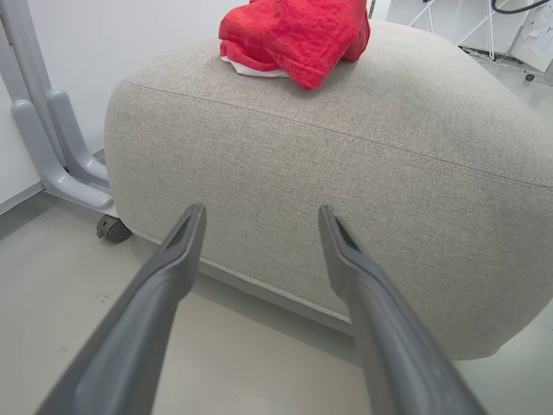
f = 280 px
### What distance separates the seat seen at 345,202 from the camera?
Around 25.7 centimetres.

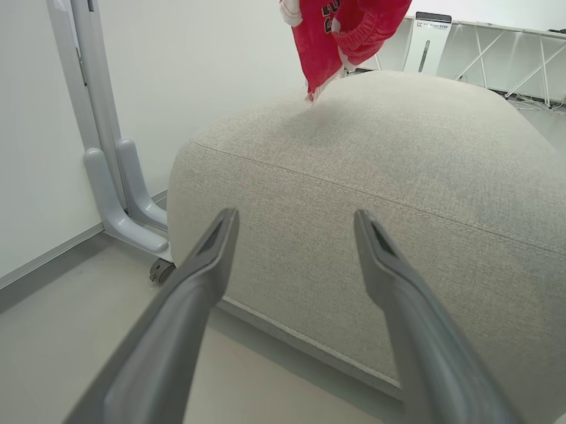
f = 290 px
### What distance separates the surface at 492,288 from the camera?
Around 23.9 centimetres.

